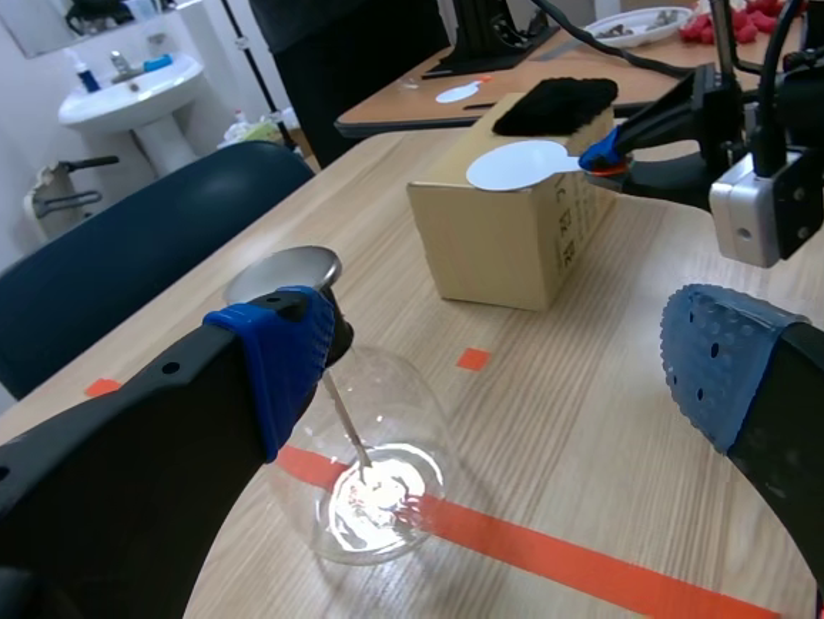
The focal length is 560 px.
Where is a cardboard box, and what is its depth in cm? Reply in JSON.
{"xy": [501, 248], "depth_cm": 39.4}
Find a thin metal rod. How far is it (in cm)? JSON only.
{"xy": [352, 432], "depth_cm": 25.0}
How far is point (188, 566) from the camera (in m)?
0.085
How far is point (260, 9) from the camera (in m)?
1.140
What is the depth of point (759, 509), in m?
0.258
